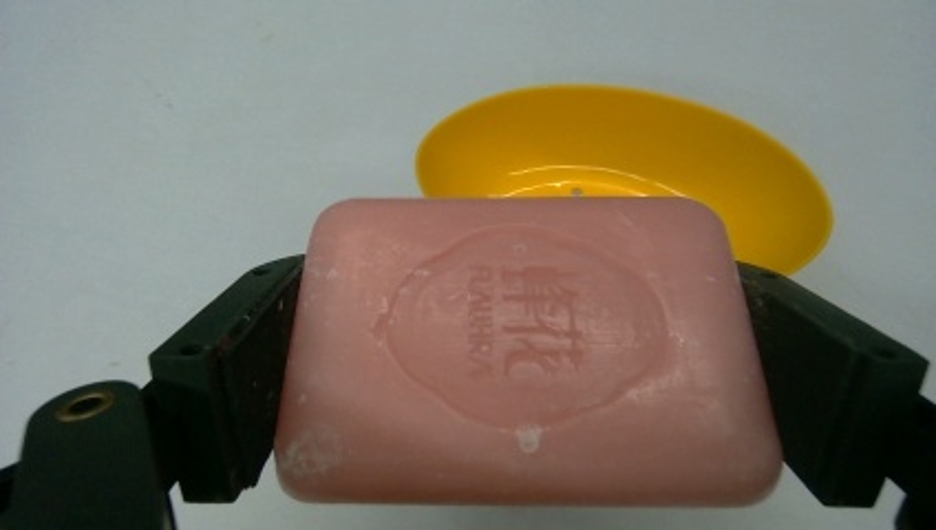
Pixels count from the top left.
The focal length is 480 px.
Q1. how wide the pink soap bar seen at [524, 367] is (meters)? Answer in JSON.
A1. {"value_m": 0.048}

